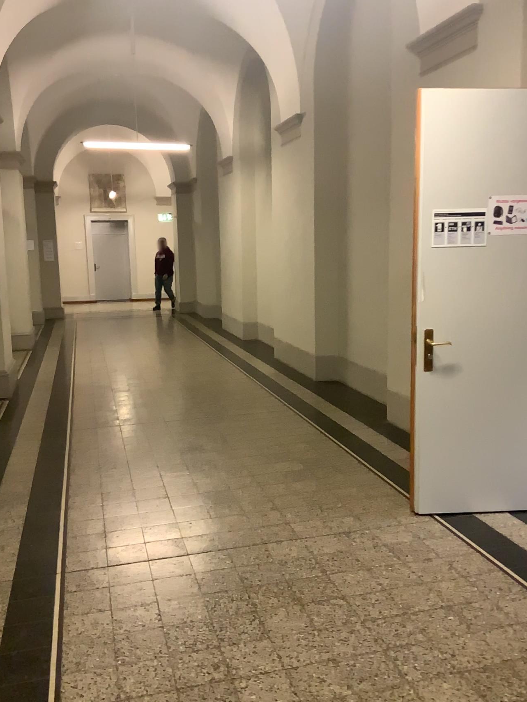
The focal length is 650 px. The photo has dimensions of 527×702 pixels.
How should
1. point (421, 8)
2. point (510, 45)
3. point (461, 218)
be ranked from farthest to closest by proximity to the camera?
point (421, 8), point (510, 45), point (461, 218)

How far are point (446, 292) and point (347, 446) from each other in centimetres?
178

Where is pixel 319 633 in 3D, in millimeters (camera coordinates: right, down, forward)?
(226, 1134, 2660)

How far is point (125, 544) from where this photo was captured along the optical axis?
3451 mm

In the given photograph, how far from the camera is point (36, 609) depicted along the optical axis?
2.85 m

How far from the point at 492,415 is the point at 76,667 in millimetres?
2502

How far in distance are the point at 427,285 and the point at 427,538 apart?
4.43 ft

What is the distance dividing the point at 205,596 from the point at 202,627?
0.24 metres

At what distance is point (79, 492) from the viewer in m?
4.17

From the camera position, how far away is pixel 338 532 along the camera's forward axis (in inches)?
141

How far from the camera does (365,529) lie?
361 cm

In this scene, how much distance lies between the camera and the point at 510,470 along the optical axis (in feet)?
12.5

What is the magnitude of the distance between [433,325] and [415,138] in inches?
40.5

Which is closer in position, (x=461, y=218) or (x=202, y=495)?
(x=461, y=218)

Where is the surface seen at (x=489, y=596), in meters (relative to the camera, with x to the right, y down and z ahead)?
(0.99, 1.08, 2.91)

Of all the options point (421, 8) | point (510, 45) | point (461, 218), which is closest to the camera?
point (461, 218)

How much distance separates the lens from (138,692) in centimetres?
234

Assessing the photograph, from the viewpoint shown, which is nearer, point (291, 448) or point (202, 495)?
point (202, 495)

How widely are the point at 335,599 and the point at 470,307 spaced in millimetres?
1731

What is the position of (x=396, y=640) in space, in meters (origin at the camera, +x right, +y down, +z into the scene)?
(0.52, 1.14, 2.61)

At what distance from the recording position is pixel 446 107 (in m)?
3.47

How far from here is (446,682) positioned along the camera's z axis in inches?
93.2

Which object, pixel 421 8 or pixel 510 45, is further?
pixel 421 8
